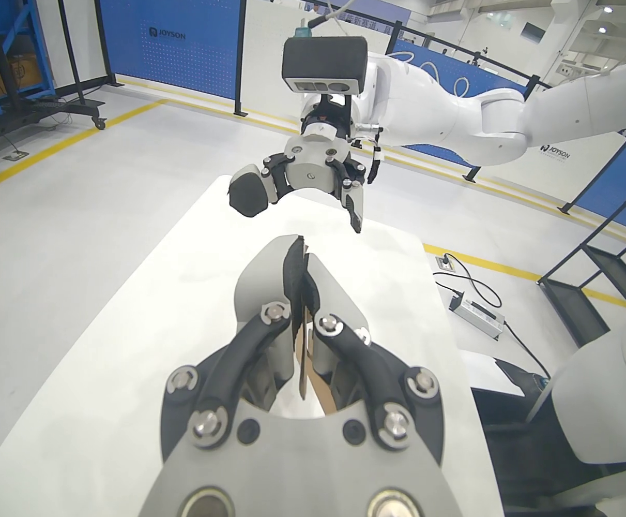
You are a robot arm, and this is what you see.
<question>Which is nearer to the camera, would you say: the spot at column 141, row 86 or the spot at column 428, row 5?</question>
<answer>The spot at column 141, row 86.</answer>
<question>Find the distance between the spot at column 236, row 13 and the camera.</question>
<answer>2.16 meters.</answer>
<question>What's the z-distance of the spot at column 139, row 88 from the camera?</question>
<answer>2.71 meters.</answer>
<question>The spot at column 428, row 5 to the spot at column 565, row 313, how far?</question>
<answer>5.45 meters.</answer>
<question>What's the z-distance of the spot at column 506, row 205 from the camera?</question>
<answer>2.76 meters.</answer>
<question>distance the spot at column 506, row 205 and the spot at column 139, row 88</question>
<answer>4.46 meters.</answer>
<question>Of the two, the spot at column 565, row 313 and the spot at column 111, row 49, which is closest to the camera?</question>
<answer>The spot at column 565, row 313.</answer>
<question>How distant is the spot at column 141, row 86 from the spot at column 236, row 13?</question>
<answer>1.47 meters.</answer>
